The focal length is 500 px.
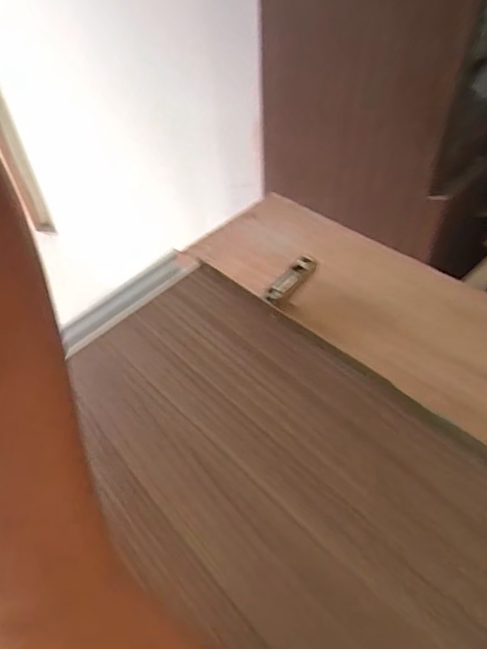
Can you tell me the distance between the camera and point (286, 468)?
0.305m

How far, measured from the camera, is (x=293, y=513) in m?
0.288

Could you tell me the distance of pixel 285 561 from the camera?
0.272 metres

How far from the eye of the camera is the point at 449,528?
10.89 inches

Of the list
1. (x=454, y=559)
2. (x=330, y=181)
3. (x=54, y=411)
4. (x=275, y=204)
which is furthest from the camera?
(x=330, y=181)

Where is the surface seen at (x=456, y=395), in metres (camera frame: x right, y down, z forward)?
(0.156, 0.052, 0.365)

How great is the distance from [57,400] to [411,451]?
0.208 metres

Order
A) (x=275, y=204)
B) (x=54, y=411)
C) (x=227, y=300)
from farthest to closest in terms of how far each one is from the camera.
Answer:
1. (x=275, y=204)
2. (x=227, y=300)
3. (x=54, y=411)

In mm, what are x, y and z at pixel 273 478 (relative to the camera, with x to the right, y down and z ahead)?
(18, 93, 302)

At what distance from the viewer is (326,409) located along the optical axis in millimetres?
328

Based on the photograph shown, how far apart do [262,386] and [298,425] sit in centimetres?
3.8

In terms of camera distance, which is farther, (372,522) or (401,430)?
(401,430)

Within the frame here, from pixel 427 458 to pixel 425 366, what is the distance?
0.322 ft

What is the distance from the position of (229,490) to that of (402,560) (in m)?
0.102

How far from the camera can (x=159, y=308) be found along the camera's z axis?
0.404 metres

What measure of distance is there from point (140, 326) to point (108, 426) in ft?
0.292

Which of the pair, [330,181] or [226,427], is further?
[330,181]

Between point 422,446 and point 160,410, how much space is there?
171 millimetres

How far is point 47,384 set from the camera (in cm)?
23.4

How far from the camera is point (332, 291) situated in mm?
446

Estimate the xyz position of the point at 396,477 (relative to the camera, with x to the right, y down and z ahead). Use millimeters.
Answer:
(91, 91, 297)

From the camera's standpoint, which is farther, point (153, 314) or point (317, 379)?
point (153, 314)

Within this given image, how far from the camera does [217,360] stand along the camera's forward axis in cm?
36.3
